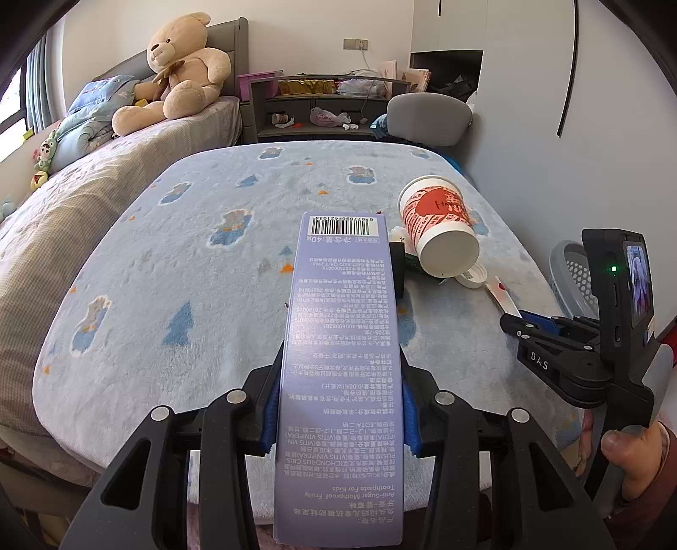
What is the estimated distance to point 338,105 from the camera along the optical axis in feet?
4.251

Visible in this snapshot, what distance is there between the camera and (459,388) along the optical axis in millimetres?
182

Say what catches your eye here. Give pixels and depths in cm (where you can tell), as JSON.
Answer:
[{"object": "purple toothpaste box", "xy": [342, 338], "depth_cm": 9.5}, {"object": "grey chair", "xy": [430, 118], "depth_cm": 79.1}, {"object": "teddy bear", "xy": [177, 71]}]

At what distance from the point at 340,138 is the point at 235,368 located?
1.333 m

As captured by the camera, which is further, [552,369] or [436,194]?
[436,194]

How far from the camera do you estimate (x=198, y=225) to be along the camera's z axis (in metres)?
0.318

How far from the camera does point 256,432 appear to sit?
0.211 ft

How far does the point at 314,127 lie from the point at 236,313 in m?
1.296

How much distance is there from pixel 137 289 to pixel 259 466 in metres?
0.238

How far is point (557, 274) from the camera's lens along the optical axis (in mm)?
251

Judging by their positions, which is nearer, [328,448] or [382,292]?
[328,448]

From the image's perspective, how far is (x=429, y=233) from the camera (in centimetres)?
19.1

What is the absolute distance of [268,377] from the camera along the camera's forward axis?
0.086 meters

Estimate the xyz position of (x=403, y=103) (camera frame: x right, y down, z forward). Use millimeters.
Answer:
(232, -677, 751)

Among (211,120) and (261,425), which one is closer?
(261,425)

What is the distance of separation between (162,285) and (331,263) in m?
0.233

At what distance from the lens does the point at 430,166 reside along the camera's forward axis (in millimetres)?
493

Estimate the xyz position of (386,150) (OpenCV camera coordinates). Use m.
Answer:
(0.107, -0.322, 0.540)
